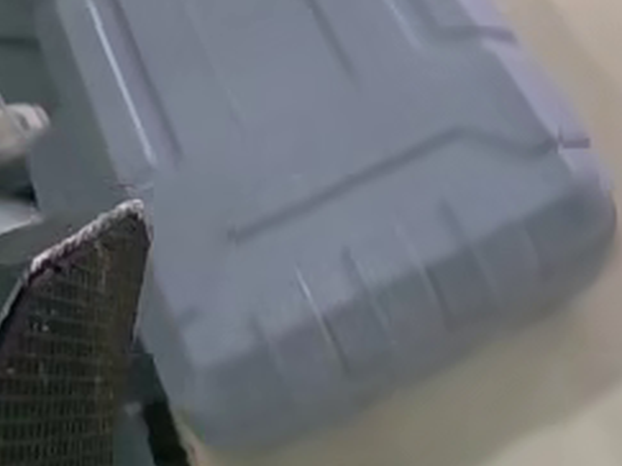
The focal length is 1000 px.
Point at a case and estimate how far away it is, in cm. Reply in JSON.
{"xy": [295, 96], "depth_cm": 26.3}
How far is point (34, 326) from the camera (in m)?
0.072
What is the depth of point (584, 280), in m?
0.252
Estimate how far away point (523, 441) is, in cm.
23.8
